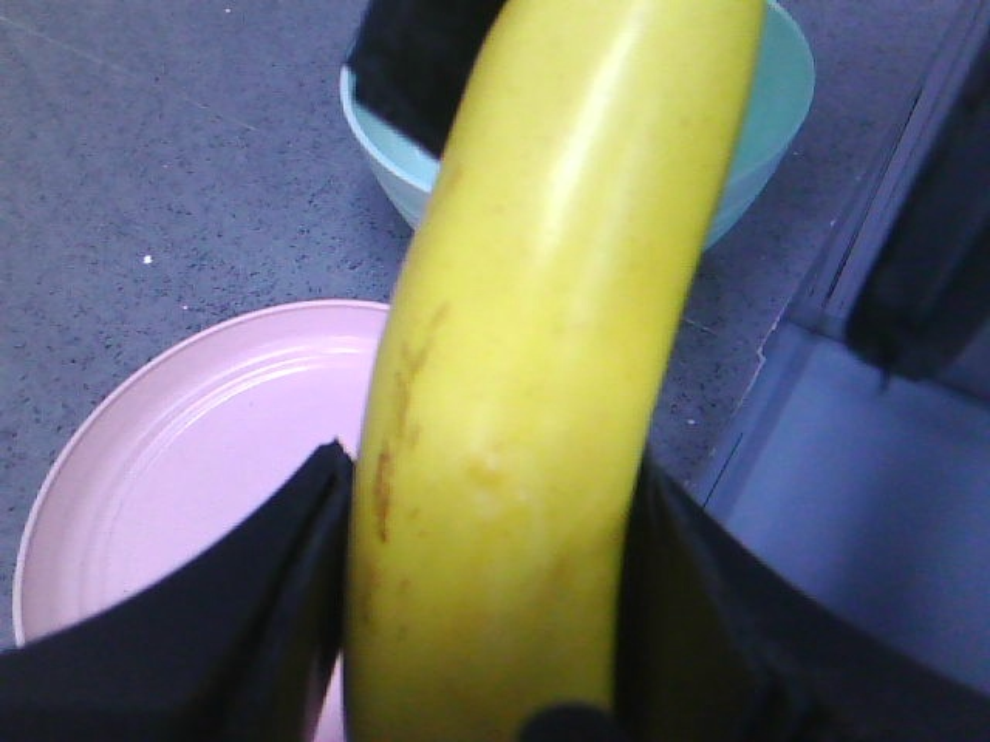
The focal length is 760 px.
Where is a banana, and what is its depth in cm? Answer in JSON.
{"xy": [545, 282], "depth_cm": 8.7}
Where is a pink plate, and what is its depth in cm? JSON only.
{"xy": [208, 428], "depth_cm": 33.0}
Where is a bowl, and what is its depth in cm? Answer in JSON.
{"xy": [789, 85], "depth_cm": 32.1}
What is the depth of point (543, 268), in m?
0.087
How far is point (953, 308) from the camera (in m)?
0.078
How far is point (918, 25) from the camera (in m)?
0.485
